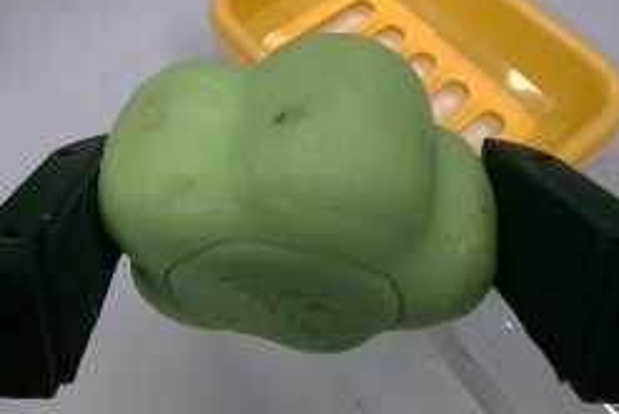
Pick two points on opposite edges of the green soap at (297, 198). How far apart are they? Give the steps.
Real size ~ 6.0 cm
Opposite edges: (113, 239), (478, 159)
Apparent size = sqrt((478 - 113)**2 + (239 - 159)**2) = 374 px
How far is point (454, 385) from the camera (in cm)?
16.6
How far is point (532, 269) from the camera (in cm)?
8.0
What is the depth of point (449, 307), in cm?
7.9
